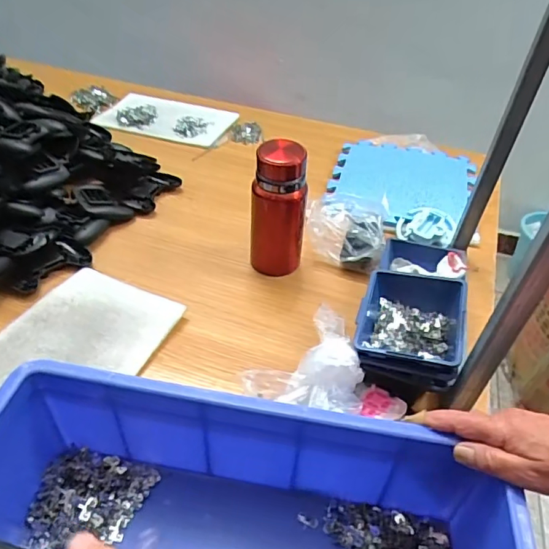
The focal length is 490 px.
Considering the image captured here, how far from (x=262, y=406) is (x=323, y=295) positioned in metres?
0.37

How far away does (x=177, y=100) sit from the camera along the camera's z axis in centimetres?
123.2

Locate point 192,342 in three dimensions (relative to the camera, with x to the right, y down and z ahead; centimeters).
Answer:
(-11.8, 9.8, 69.9)

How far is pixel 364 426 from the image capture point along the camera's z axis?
17.16 inches

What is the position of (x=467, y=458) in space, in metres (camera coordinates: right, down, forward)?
(0.166, 0.158, 0.418)

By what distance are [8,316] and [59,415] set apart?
290mm

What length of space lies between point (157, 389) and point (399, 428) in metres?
0.23

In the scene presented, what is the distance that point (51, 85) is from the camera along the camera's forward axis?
134.6cm

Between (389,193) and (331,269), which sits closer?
(331,269)

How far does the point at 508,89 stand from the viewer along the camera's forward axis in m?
2.19

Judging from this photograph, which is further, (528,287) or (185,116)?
(185,116)

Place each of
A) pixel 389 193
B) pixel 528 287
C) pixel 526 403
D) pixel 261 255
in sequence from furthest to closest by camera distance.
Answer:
pixel 526 403 → pixel 389 193 → pixel 261 255 → pixel 528 287

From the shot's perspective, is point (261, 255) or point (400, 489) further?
point (261, 255)

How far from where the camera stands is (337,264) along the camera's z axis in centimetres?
83.3

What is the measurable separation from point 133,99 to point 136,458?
959mm

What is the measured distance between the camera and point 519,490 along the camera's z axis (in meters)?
0.40

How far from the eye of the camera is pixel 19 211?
81.0cm

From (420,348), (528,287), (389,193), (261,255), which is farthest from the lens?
(389,193)

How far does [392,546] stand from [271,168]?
47.9cm

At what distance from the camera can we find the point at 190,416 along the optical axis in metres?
0.46

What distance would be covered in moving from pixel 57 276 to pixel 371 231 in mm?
528

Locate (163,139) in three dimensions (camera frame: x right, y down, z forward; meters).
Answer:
(-0.259, -0.314, 1.131)

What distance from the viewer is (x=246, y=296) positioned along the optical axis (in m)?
0.78
